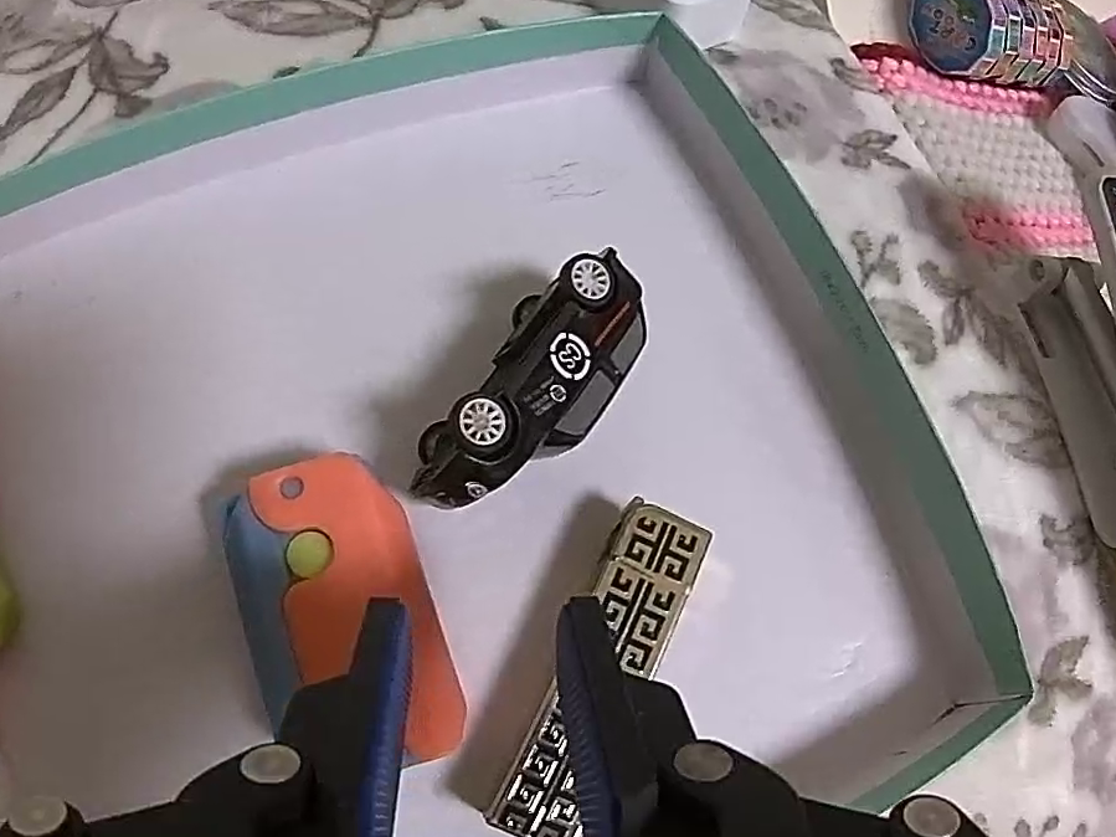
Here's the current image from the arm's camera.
Which side of the frame should the arm head for if it wants to avoid the teal-rimmed tray at x=853, y=318: right or left?
1. left
2. right
=> 1
If you swept your eyes down from the top edge of the picture, which of the patterned gold-and-black bar or the black toy car would you come to first?
1. the black toy car
2. the patterned gold-and-black bar
=> 1
